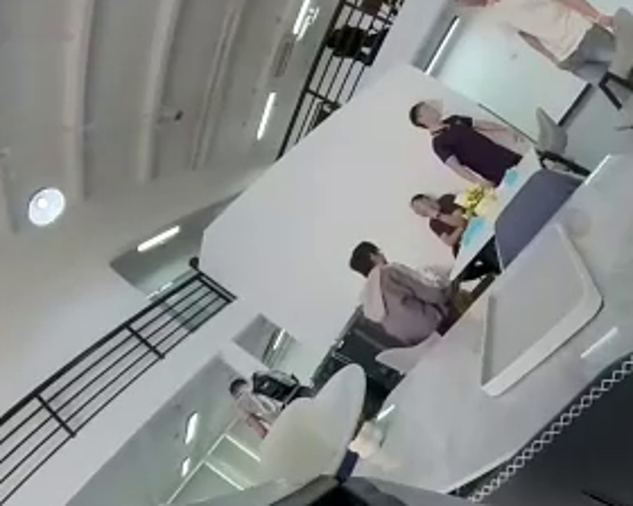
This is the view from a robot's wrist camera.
Depth of the point at (32, 376) from the viewer? A rough figure will do. Spell it out.
Answer: three hundred forty-one centimetres
How far from the point at (604, 105) is the point at (193, 337)? A rough figure will do. Spell it out.
Answer: five hundred ninety-nine centimetres
Please tell me the depth of the point at (441, 19) as seen from the camera. A rough figure will do. Spell it out.
Answer: four hundred four centimetres
